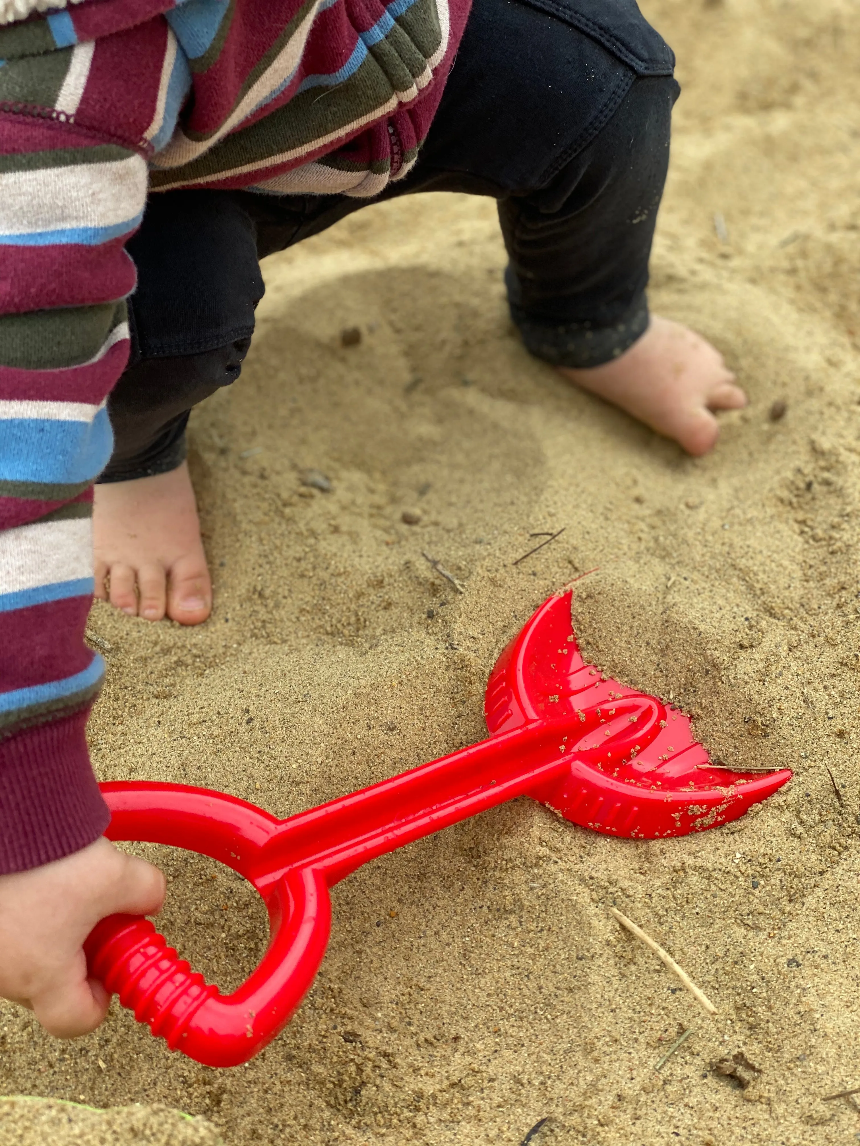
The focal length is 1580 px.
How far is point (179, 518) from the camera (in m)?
0.617
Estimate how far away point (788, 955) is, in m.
0.509
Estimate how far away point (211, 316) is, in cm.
54.6
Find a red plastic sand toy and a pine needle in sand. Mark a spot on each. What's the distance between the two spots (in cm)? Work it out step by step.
Red plastic sand toy: at (327, 844), depth ≈ 49.8 cm
Pine needle in sand: at (666, 961), depth ≈ 51.1 cm
Offset across the image ≈ 11.6 cm
Depth offset = 51.1 − 49.8 = 1.3 cm
Straight-line distance = √(offset across the image² + depth offset²) = √(11.6² + 1.3²) = 11.7 cm
